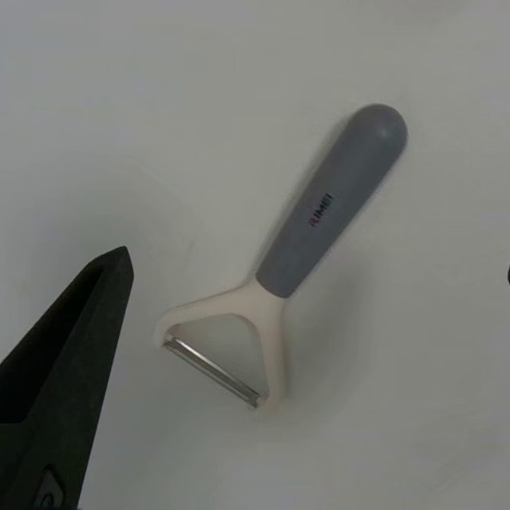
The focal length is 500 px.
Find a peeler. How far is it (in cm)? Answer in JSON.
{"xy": [370, 142], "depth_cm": 18.2}
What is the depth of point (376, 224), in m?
0.208
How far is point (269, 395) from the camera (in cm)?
23.5
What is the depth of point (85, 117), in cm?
21.9
